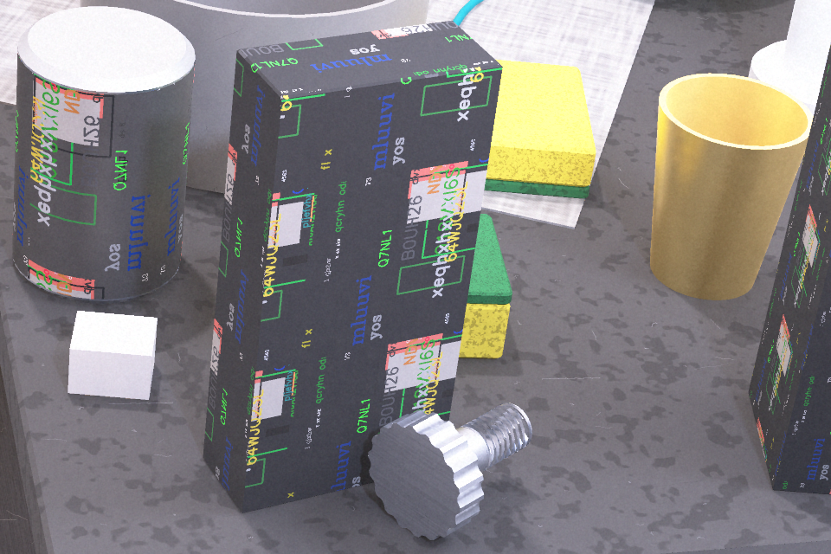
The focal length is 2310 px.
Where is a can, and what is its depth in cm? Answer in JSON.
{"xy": [101, 153], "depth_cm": 95.4}
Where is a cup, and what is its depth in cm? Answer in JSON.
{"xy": [721, 180], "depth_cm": 101.7}
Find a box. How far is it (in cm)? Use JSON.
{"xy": [343, 251], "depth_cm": 84.1}
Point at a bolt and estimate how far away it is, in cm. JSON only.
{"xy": [441, 466], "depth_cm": 86.4}
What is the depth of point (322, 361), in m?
0.865
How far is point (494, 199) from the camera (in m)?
1.111
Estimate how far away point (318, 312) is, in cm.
85.2
